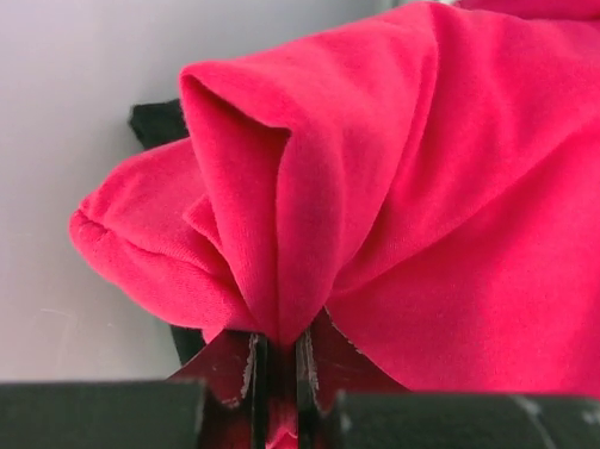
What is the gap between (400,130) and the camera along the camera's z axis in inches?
5.06

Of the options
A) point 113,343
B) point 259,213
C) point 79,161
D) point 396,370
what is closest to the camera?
point 259,213

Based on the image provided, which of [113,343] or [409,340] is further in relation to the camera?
[113,343]

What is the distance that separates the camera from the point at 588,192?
158mm

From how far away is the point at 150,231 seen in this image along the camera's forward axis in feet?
0.367

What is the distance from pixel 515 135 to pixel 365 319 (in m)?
0.076

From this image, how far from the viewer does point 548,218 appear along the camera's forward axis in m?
0.154

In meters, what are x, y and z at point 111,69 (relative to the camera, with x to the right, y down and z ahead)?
(-0.068, -0.056, 0.167)

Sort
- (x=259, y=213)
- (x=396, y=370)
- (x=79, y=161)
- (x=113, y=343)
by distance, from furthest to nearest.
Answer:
(x=113, y=343) > (x=79, y=161) > (x=396, y=370) > (x=259, y=213)

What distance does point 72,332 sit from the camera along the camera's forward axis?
174 mm

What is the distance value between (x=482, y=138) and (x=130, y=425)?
0.143 m

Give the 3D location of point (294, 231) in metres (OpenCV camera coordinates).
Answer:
(-0.001, 0.002, 0.100)

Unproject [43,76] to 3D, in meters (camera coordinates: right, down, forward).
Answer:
(-0.082, -0.047, 0.148)

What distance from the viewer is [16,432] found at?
31 mm

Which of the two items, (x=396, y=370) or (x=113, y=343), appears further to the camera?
(x=113, y=343)

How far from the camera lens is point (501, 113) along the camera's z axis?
15.2 cm

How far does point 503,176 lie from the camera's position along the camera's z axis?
14.9 cm

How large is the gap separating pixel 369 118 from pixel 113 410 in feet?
0.320

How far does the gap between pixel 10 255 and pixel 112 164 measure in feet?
0.158

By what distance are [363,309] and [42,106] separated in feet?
0.397

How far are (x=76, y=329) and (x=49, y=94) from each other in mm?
86

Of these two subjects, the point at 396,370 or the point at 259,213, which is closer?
the point at 259,213

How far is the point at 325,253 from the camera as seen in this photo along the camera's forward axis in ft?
0.338
